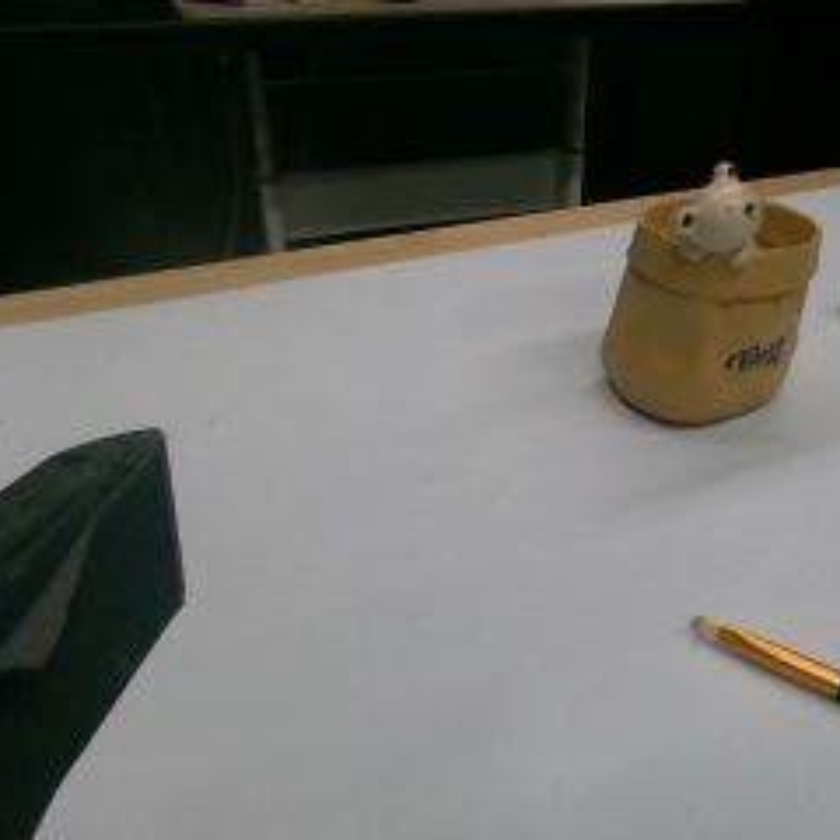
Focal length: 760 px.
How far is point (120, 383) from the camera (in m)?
0.35
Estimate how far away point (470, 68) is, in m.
1.74
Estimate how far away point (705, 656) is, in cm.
22.6
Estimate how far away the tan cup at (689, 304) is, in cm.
31.3
